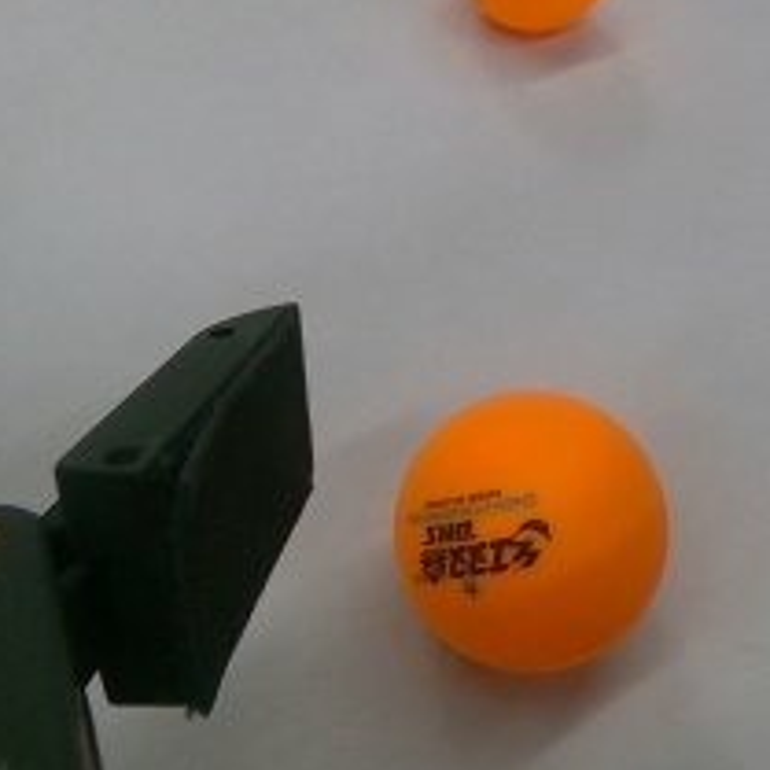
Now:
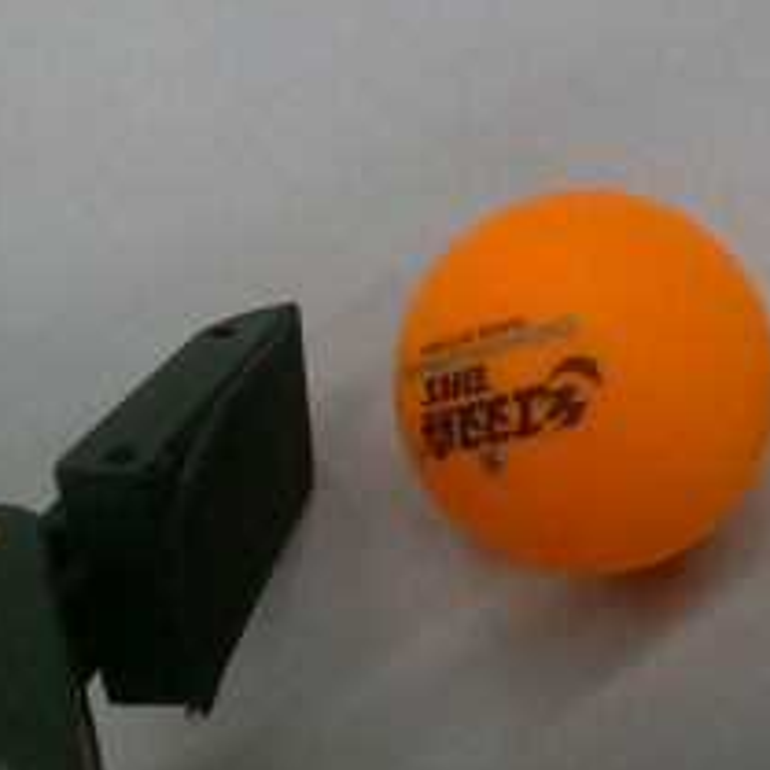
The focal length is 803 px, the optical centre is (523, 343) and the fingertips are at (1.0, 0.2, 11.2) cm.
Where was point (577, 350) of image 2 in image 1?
[536, 515]
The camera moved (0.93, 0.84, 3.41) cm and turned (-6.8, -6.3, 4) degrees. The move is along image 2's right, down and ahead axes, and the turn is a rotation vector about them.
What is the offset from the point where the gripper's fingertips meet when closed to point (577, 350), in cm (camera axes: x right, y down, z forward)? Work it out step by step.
Same point in image 1: (536, 515)
Lens distortion: small
Without the rotation = (536, 515) rotated by (6.8, 6.3, -4) degrees = (632, 414)
Parallax in y = 414 - 350 = 64 px
Pixels from centre = 414 - 343 = 71 px
Depth = (focal length * move down - pixels from centre * move ahead) / parallax = (803 * 0.84 - 71 * 3.41) / 64 = (674.52 - 242.11) / 64 = 432.41 / 64 = 6.8 cm
Right of the camera = (x - centre x) * depth / focal length = (577 - 523) * 6.8 / 803 = 0.5 cm
Down from the camera = (y - centre y) * depth / focal length = (350 - 343) * 6.8 / 803 = 0.1 cm
Offset = (right, down, depth) - fingertips = (0.5, 0.1, 6.8) - (1.0, 0.2, 11.2) = (-0.5, -0.1, -4.4) cm
Would the fingertips close on that exact spot? maybe
